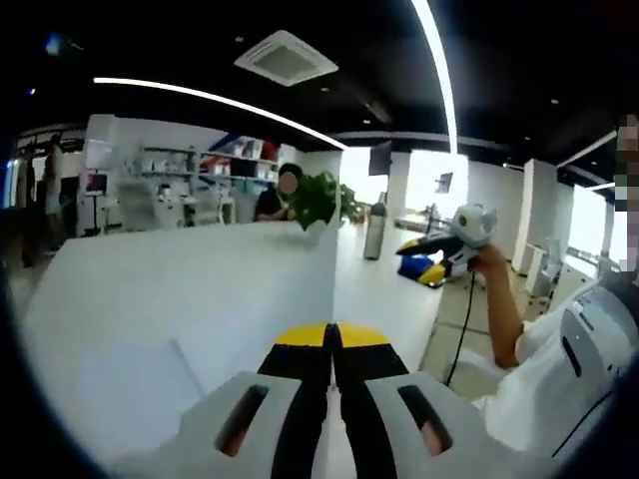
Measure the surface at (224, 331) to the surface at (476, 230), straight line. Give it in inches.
19 in
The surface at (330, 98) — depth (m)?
3.53 m
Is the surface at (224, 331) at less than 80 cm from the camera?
yep
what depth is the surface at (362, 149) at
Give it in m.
5.62 m
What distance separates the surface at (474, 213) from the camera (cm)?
31 cm
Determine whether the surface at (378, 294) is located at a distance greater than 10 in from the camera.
yep
